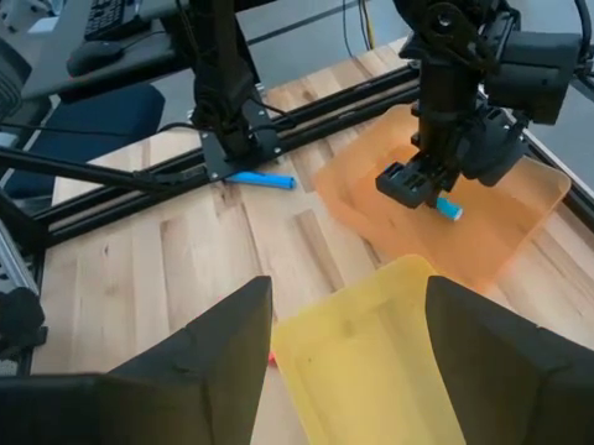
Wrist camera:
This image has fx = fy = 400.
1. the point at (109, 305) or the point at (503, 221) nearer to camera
I'd say the point at (503, 221).
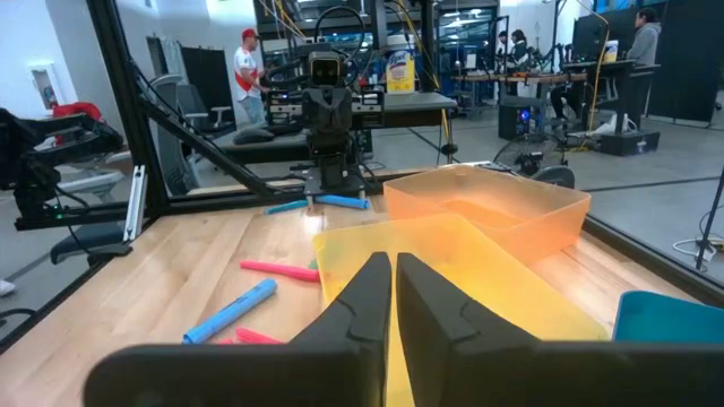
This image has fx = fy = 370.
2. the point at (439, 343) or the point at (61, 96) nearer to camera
I'd say the point at (439, 343).
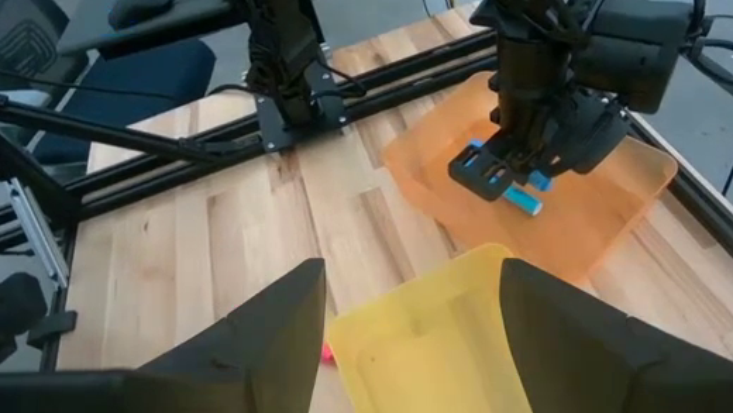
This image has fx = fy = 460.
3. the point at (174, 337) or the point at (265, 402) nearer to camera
I'd say the point at (265, 402).
